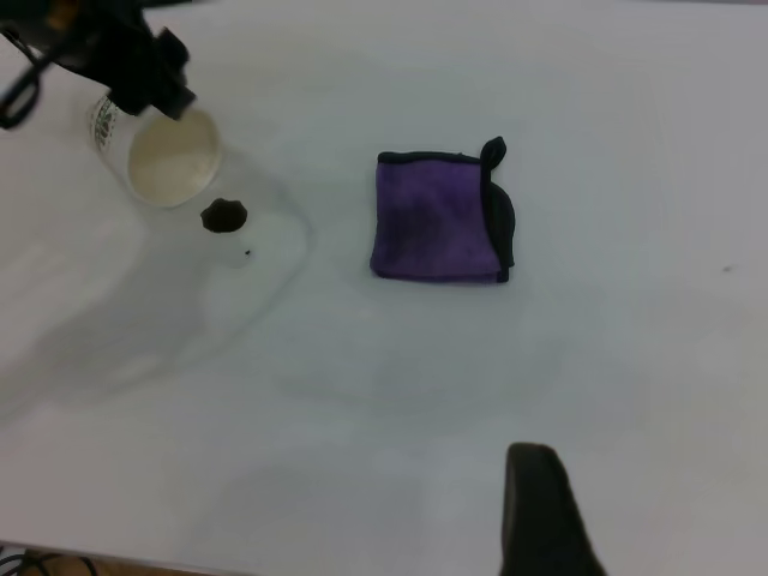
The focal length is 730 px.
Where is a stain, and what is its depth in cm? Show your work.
Pixel: (225, 216)
Edge pixels: (202, 213), (246, 219)
Apparent size = √((246 − 202)² + (219 − 213)²) = 44 px
Physical size ≈ 3.8 cm
Depth = focal length × physical size ÷ apparent size = 730 × 3.8 ÷ 44 = 63.0 cm
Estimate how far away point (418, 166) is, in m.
0.614
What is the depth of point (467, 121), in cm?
63.9
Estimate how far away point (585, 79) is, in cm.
65.2
